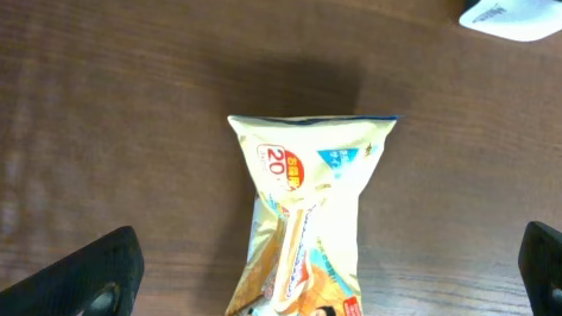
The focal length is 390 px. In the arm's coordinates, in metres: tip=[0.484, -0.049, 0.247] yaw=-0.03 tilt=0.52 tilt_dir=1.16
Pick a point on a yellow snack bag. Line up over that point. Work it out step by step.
Yellow snack bag: pixel (313, 156)
Going straight down, the gripper lands at: (279, 163)
Gap right in the picture ≈ 0.026 m
Gap up in the picture ≈ 0.005 m
Picture right, in the arm's axes = (cos(yaw), sin(yaw)) = (cos(-0.03), sin(-0.03)) = (1.000, -0.030)
Picture up, in the arm's axes = (-sin(yaw), cos(yaw)) = (0.030, 1.000)
Move = gap right · picture right + gap up · picture up = 0.026 · (1.000, -0.030) + 0.005 · (0.030, 1.000) = (0.026, 0.004) m
Target = tip + move = (0.484, -0.049) + (0.026, 0.004) = (0.510, -0.045) m
Length of the move = √(0.026² + 0.004²) = 0.026 m
Lined up before moving (within 0.02 m)? 0.026 ≥ 0.02, so no
